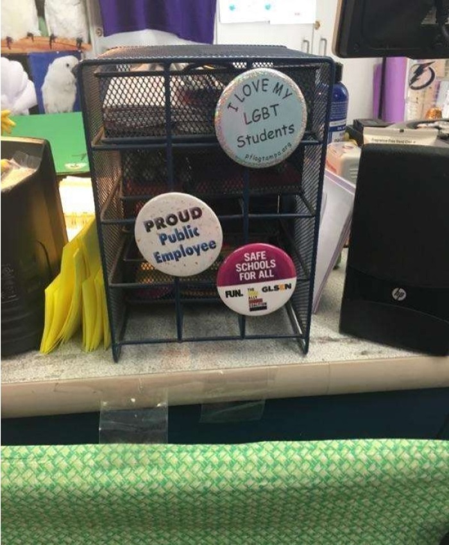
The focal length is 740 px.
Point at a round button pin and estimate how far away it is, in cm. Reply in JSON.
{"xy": [261, 118], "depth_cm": 56.3}
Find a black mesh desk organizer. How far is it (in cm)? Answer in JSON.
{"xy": [191, 161], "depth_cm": 62.3}
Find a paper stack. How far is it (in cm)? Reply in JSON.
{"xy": [332, 228], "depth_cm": 69.3}
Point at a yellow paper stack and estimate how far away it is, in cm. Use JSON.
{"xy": [77, 295], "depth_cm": 65.1}
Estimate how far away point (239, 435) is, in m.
0.699
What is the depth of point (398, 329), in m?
0.671
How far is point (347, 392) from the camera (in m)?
0.667
